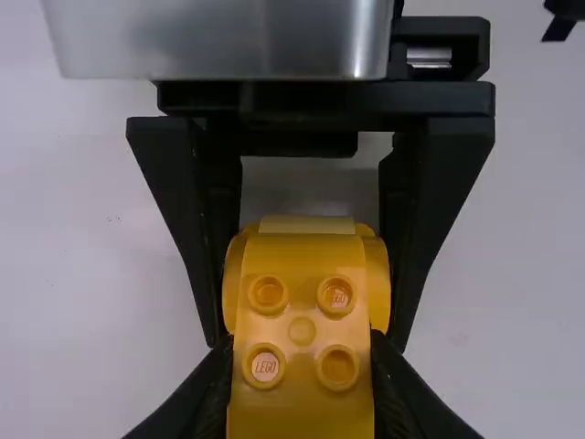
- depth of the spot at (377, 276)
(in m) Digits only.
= 0.102
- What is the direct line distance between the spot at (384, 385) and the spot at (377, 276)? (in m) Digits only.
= 0.036
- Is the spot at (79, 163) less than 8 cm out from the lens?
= no
